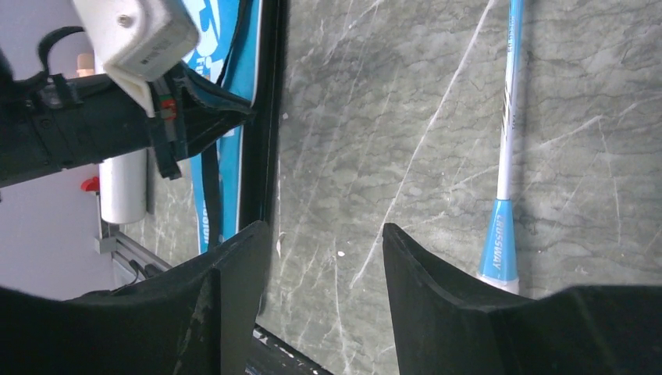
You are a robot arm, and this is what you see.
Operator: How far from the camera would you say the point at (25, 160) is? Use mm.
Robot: About 211 millimetres.
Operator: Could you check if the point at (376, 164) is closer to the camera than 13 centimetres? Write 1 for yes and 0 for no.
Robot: 0
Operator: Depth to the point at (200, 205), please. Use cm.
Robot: About 41.0 centimetres.
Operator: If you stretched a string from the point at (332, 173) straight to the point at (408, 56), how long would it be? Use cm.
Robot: About 11.7 centimetres.
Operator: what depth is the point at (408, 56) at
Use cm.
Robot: About 24.3 centimetres.
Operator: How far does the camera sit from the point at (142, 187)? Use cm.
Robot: About 56.5 centimetres.
